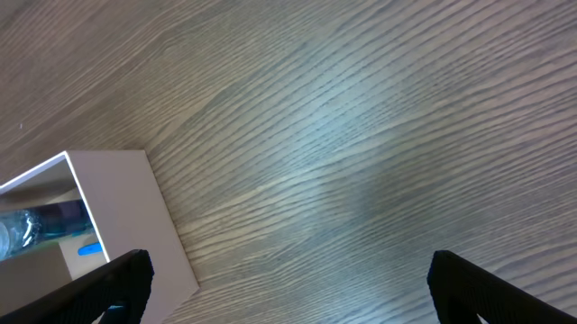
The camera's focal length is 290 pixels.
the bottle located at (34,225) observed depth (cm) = 28.8
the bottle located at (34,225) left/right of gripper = left
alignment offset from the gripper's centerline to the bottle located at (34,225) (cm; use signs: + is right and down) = [-25.1, 10.7]
